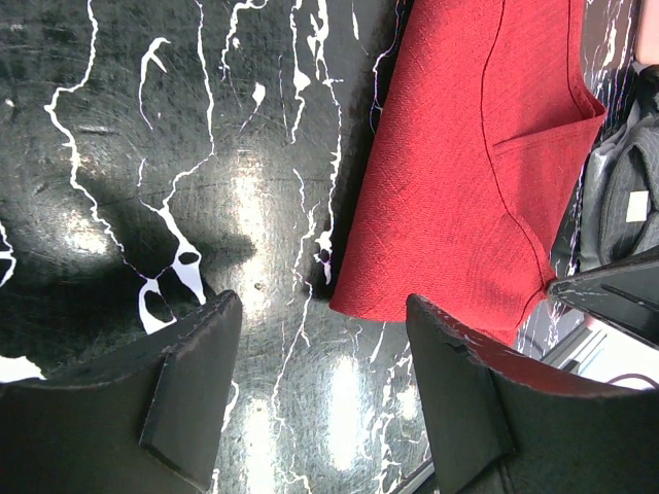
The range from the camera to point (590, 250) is 46.7 centimetres.
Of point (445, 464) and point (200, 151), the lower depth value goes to point (445, 464).
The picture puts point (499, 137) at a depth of 26.3 centimetres.
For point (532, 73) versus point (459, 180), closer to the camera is point (459, 180).
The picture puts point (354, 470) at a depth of 24.8 centimetres.
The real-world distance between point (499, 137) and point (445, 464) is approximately 22.2 centimetres.
